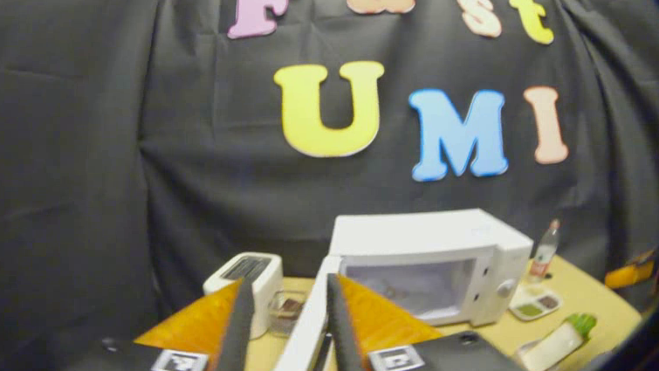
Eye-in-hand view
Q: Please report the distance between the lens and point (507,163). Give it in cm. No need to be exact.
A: approx. 88 centimeters
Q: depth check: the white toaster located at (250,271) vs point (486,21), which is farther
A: point (486,21)
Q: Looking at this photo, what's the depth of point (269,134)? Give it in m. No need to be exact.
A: approx. 0.86 meters
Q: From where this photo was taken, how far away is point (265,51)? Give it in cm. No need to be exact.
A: approx. 85 centimeters
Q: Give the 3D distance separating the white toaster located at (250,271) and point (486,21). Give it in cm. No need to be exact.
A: approx. 128 centimeters
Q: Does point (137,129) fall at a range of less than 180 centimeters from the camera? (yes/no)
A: yes
